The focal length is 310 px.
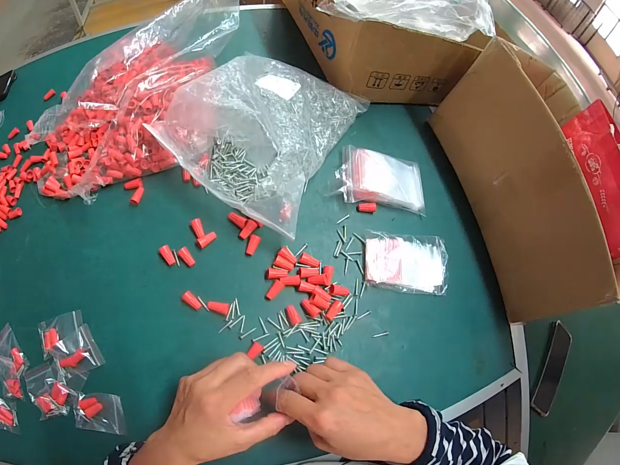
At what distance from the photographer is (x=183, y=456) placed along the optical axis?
19.8 cm

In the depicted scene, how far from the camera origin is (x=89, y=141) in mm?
335

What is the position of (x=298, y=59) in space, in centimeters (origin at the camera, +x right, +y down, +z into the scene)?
(-0.7, -30.6, 48.7)

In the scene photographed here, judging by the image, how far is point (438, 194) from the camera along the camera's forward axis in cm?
43.5

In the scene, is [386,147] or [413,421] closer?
[413,421]

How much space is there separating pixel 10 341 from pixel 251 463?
0.34m

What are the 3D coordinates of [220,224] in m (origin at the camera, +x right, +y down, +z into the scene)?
(-0.102, -0.010, 0.345)

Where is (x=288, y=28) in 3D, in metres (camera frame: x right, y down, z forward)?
(-0.023, -0.405, 0.516)

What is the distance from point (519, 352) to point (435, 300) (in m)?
0.20

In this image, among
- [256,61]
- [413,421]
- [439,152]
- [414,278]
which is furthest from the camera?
[439,152]

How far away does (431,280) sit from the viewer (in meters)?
0.37

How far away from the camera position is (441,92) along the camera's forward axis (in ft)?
1.50

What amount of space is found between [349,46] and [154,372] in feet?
1.55

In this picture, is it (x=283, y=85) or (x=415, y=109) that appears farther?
(x=415, y=109)

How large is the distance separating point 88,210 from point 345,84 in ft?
1.31

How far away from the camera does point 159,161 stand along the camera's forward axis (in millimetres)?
347

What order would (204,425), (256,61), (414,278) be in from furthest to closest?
1. (256,61)
2. (414,278)
3. (204,425)

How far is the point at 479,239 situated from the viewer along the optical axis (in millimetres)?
423

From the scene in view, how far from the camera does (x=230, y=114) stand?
0.37 metres

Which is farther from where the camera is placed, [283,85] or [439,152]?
[439,152]

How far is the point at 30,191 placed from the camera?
304 mm

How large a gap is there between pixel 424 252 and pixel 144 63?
0.48 m

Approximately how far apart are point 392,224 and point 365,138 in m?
0.13
